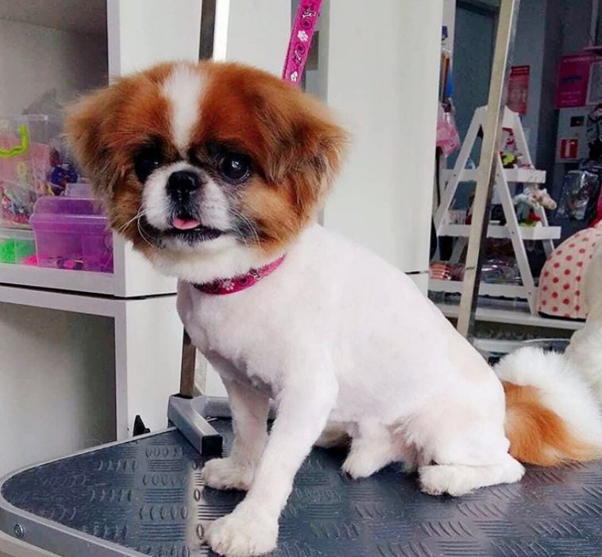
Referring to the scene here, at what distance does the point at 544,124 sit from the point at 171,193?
188 cm

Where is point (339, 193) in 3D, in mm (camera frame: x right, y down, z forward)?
(73, -161, 1342)

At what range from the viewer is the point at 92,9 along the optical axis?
3.84ft

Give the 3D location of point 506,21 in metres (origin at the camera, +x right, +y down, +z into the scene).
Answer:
(0.35, -0.44, 1.21)

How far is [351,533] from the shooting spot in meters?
0.69

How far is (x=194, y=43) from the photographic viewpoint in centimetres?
107

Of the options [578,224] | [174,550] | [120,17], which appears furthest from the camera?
[578,224]

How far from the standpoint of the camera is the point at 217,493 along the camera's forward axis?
781mm

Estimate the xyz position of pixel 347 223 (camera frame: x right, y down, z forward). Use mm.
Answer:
(91, -108, 1384)

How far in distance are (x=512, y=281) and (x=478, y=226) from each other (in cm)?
71

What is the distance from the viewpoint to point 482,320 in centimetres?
191

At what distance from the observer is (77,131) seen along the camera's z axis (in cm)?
69

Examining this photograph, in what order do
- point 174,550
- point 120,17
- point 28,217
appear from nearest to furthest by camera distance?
1. point 174,550
2. point 120,17
3. point 28,217

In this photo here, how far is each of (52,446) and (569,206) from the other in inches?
62.0

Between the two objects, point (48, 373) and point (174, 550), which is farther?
point (48, 373)

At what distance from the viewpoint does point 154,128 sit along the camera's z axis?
619mm

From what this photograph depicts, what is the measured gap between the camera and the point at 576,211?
2102 millimetres

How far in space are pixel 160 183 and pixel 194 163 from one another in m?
0.04

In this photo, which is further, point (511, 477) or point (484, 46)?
point (484, 46)

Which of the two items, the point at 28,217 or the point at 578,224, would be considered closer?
the point at 28,217

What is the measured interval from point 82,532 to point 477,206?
90 centimetres

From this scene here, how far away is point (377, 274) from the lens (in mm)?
768

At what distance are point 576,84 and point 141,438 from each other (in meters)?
1.79
